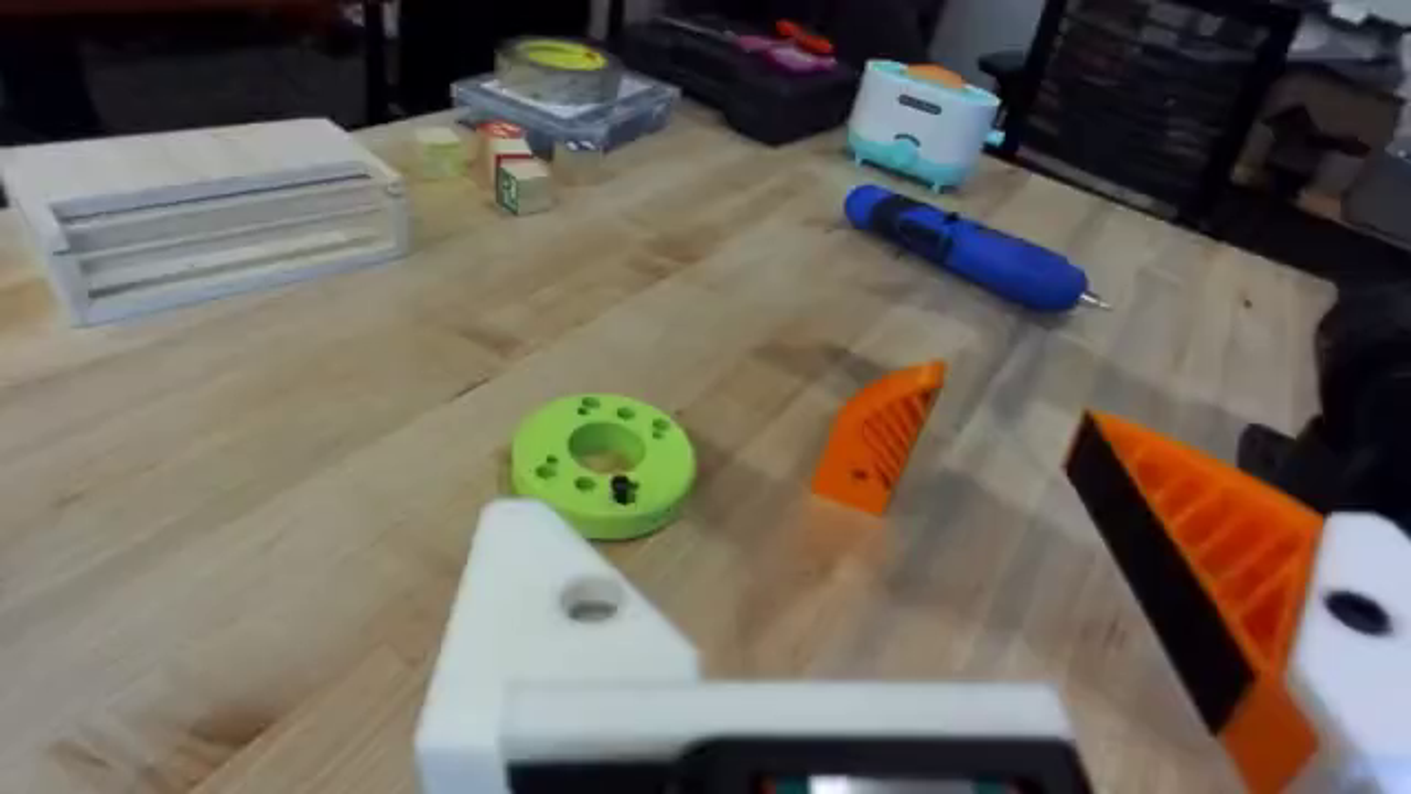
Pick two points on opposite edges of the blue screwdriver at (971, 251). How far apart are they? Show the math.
Physical size ≈ 4.3 cm
Edge pixels: (961, 277), (982, 226)
Size in pixels = √((982 − 961)² + (277 − 226)²) = 55 px
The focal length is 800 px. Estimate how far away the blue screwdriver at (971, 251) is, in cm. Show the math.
Distance = focal length × physical size ÷ size in pixels = 800 × 4.3 ÷ 55 = 62.5 cm
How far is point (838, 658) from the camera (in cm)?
34.0
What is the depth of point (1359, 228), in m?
1.655
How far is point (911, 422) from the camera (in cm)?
38.1
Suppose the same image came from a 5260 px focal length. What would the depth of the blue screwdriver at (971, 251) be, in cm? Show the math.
Distance = focal length × physical size ÷ size in pixels = 5260 × 4.3 ÷ 55 = 411.2 cm
